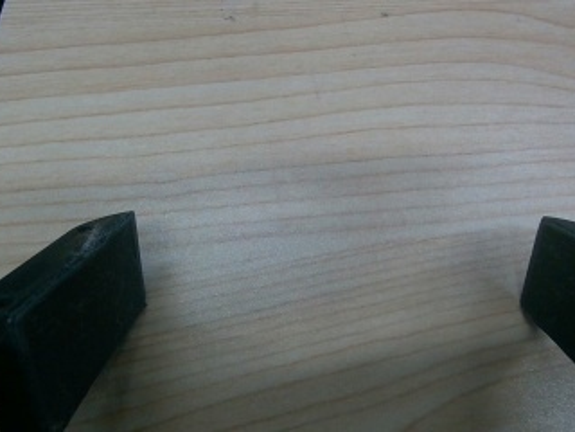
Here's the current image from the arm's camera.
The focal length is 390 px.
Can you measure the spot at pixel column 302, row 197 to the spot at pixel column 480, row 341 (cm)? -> Around 5.9 cm.
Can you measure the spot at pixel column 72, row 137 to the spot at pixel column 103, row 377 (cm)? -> Around 7.1 cm.
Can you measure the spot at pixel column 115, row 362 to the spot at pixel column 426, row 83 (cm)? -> Around 12.3 cm.
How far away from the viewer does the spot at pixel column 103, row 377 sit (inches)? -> I'd say 3.7 in.
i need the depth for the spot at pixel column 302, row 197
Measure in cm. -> Approximately 11.2 cm.
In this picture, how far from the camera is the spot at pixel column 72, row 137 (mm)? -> Looks like 121 mm.
